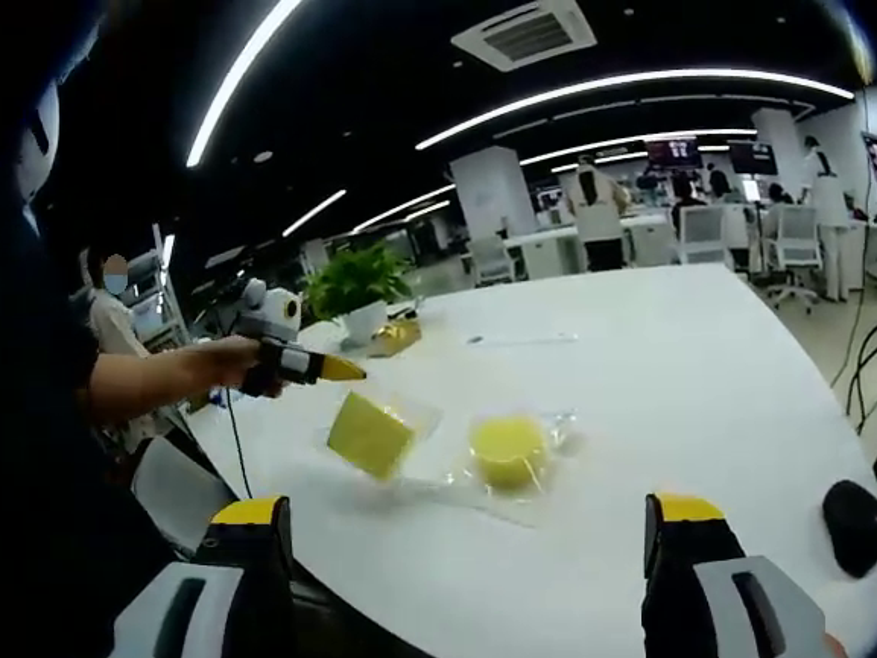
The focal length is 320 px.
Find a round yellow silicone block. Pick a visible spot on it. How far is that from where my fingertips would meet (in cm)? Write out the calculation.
Where the fingertips would meet: at (493, 490), depth ~ 12.8 cm
Round yellow silicone block: at (505, 444), depth ~ 32.8 cm
Ahead = object depth - fingertip depth = 32.8 - 12.8 = 20.0 cm
Right of the fingertips ~ 3.0 cm
Down from the fingertips ~ 3.4 cm
Distance = sqrt(ahead**2 + right**2 + down**2) = sqrt(20.0**2 + 3.0**2 + 3.4**2) = 20.5 cm
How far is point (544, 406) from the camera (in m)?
0.437
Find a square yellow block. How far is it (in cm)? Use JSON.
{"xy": [367, 436], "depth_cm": 34.1}
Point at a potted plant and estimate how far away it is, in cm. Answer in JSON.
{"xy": [353, 289], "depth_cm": 91.3}
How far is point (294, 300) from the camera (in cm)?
37.3
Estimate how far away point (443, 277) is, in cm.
557.3
